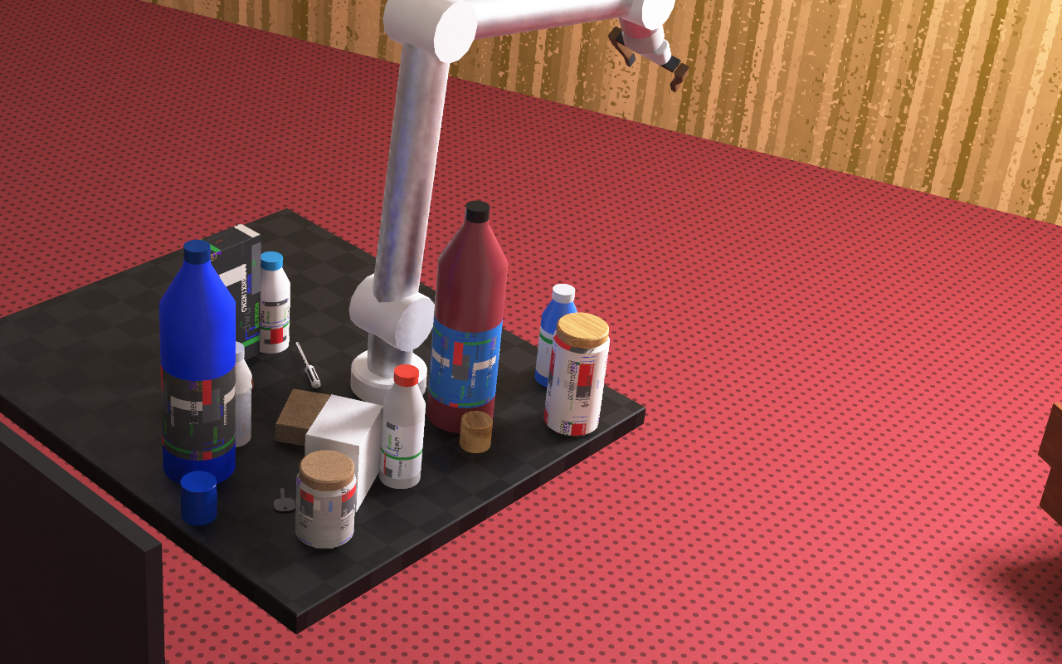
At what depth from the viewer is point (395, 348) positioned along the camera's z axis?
2.227 metres

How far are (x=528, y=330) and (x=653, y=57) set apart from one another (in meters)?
1.614

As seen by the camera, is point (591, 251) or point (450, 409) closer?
point (450, 409)

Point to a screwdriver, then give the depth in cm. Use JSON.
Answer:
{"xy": [309, 371], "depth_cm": 228.6}

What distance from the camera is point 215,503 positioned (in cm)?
201.1

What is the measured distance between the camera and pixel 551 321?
228.0 centimetres

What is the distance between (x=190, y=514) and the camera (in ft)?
6.565

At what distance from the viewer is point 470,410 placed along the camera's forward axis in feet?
7.225

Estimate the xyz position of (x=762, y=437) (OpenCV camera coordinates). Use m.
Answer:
(0.499, 0.228, 3.676)

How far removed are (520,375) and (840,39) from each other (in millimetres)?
2621

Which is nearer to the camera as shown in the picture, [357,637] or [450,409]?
[450,409]

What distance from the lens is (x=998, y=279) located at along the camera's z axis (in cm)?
439.1

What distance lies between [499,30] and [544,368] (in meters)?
0.478

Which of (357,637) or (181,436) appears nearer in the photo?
(181,436)

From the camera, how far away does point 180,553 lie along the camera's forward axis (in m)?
3.174

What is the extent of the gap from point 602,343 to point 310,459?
1.380ft

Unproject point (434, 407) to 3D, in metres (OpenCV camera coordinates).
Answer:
(-0.126, 0.098, 2.217)

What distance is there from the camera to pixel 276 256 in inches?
90.16
